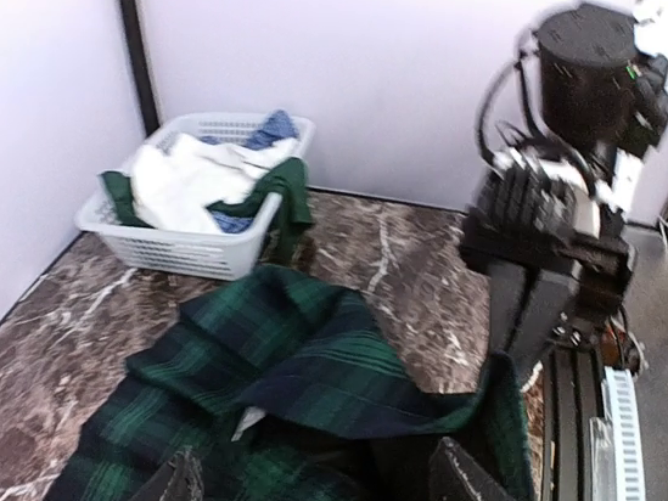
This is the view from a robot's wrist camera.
> Which side of the tartan at x=252, y=326 is its near side to the gripper, right or left, as the camera sees it?
A) left
B) right
B
> Does moving the white basket at x=225, y=257 to the image centre require decreasing its x-coordinate?
A) yes
B) no
B
